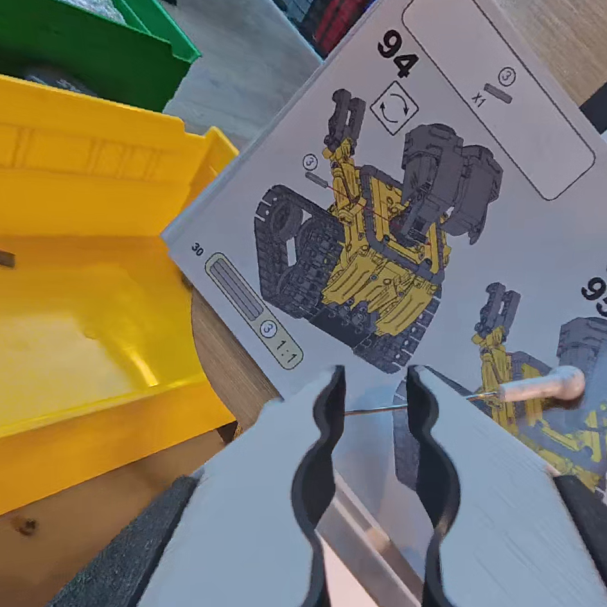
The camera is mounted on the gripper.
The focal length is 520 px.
Q1. Need the closer of point (290, 569) and point (449, 216) to the camera.
A1. Point (290, 569)

Q2. Quick check: how far is point (290, 569) from point (29, 471)?
A2. 20.0 cm

Q3. Distance of point (29, 471) from the lens?
A3. 23.1 cm

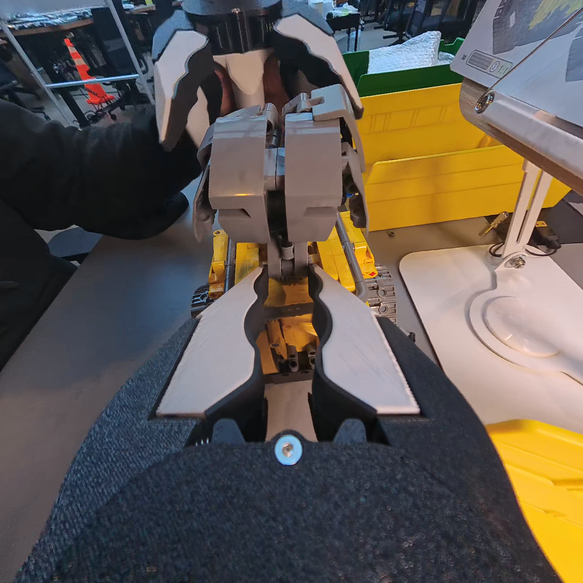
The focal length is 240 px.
Q4. Need the closer of point (549, 473) and point (561, 226) to the camera.
A4. Point (549, 473)

Q5. Quick check: how far is point (347, 114) from point (28, 346)?
A5. 39.2 cm

Q6. Distance of point (192, 182) from the lens?
A6. 47.0 cm

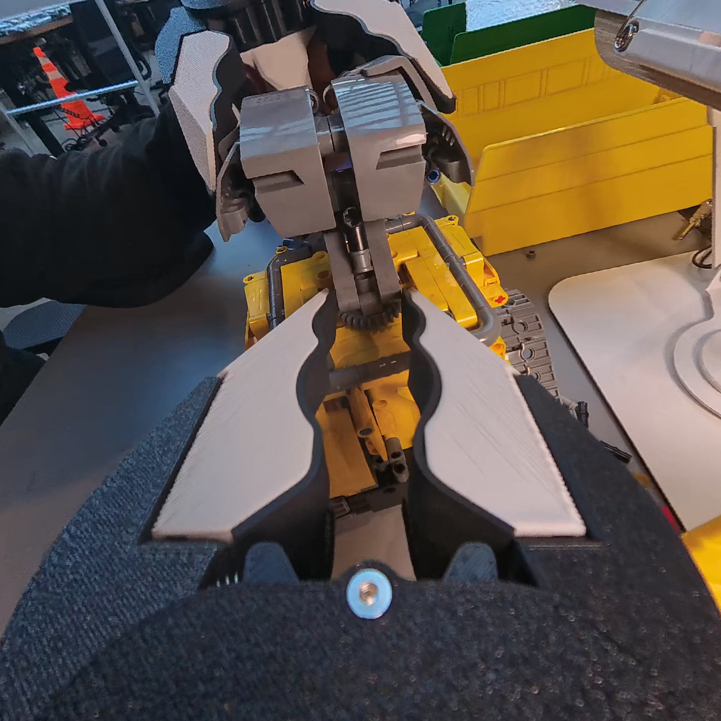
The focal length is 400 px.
Q7. Need the closer of point (178, 397) and point (590, 31) to the camera.
A7. Point (178, 397)

Q8. Quick check: how far is point (178, 397) from point (590, 31)?
A8. 52.8 cm

Q9. Distance of point (693, 129) from the lens?
A9. 26.9 cm

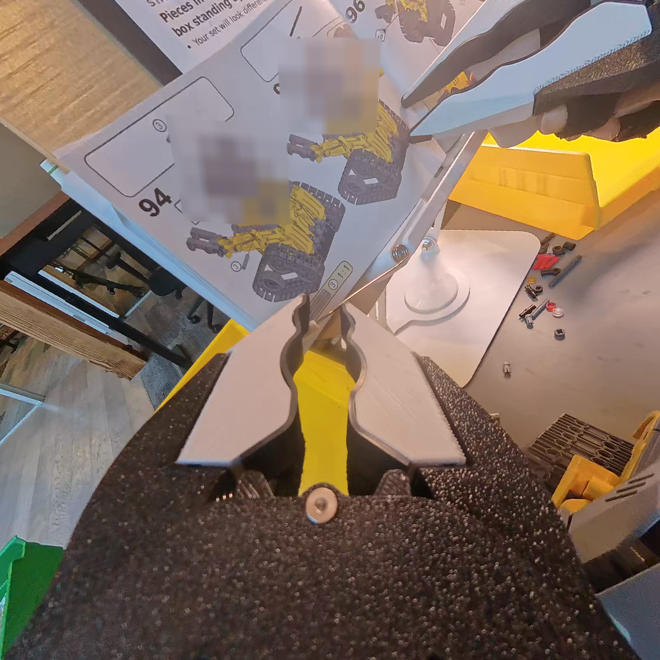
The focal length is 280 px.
Q10. Need the closer of point (15, 242) and point (311, 431) to the camera.
A10. Point (311, 431)

Q11. Quick check: how far is point (0, 468) from point (311, 431)?
A11. 368.5 cm

Q12. Distance of point (501, 67) from the lens?
A12. 14.1 cm

